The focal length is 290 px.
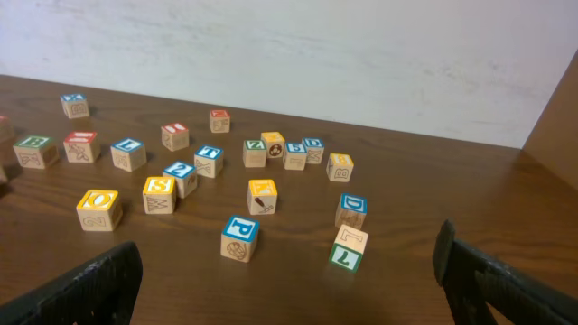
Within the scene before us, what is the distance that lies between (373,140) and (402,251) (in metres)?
0.283

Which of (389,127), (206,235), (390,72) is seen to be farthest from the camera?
(389,127)

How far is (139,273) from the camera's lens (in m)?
0.090

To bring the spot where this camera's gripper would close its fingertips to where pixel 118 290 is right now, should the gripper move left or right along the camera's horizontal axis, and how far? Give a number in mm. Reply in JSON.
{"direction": "left", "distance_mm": 45}

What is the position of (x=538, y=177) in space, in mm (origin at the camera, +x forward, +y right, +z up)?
(551, 479, -31)

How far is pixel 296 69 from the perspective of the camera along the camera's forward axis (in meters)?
0.569

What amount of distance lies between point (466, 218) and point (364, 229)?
0.166 metres

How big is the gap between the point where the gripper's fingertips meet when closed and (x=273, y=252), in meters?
0.221

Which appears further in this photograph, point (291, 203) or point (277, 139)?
point (277, 139)

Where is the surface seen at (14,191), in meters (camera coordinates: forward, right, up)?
(0.322, -0.301, -0.034)

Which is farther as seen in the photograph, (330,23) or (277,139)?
(330,23)

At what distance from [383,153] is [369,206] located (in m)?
0.170

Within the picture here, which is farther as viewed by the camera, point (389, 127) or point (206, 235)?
point (389, 127)

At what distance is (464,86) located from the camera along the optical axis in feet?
1.919

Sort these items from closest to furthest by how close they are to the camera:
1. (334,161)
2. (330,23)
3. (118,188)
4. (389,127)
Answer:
(118,188) → (334,161) → (330,23) → (389,127)

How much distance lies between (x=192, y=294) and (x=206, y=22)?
46.1 cm

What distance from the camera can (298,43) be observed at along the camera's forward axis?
1.783ft

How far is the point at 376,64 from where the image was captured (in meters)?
0.563

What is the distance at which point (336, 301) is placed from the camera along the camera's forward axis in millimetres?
270

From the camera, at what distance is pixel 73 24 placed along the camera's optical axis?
0.529 meters

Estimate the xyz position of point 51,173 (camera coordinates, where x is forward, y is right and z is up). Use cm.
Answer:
(35.5, -28.8, -1.5)

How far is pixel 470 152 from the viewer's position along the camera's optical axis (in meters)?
0.600

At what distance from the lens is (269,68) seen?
568 mm

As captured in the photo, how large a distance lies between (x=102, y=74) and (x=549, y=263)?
779 mm

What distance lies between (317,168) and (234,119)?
0.201 metres

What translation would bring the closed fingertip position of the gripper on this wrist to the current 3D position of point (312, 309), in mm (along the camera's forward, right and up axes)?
(164, 24, -97)

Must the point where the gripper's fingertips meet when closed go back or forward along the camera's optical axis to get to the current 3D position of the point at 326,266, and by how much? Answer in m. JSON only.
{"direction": "forward", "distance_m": 0.206}
